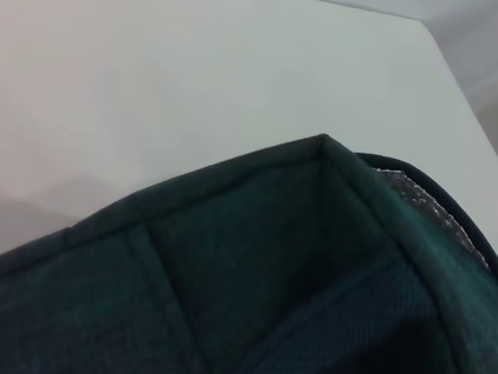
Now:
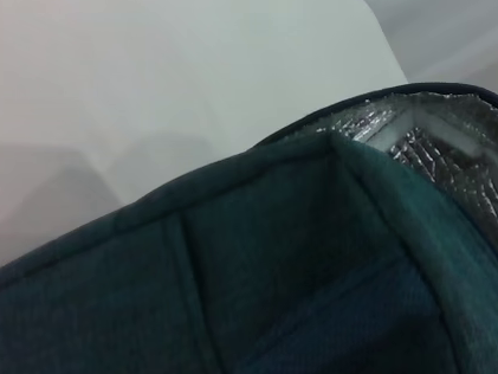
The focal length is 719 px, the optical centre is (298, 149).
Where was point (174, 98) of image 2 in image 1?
[237, 142]
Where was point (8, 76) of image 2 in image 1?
[93, 139]
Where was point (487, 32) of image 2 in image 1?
out of view
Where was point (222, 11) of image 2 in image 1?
[281, 51]
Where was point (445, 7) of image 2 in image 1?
out of view
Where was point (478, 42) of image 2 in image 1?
out of view
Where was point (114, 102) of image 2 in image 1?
[183, 152]
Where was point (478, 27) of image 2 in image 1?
out of view
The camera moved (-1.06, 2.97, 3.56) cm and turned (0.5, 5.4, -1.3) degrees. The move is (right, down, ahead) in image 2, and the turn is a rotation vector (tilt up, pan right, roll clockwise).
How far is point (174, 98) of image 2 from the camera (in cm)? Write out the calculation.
Same point in image 1: (237, 142)
Lens distortion: small
Corrected for the turn = (237, 142) rotated by (-0.5, -5.4, 1.3) degrees = (168, 146)
Disparity in y = 146 - 98 = 48 px
Pixels from centre = 146 - 149 = -3 px
Depth = (focal length × move down - pixels from centre × move ahead) / disparity = (719 × 2.97 - (-3) × 3.56) / 48 = (2135.43 - (-10.68)) / 48 = 2146.11 / 48 = 44.7 cm
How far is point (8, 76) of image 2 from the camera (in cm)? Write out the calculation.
Same point in image 1: (93, 139)
Lens distortion: small
Corrected for the turn = (93, 139) rotated by (-0.5, -5.4, 1.3) degrees = (18, 139)
Disparity in y = 139 - 76 = 63 px
Pixels from centre = 139 - 149 = -10 px
Depth = (focal length × move down - pixels from centre × move ahead) / disparity = (719 × 2.97 - (-10) × 3.56) / 63 = (2135.43 - (-35.6)) / 63 = 2171.03 / 63 = 34.5 cm
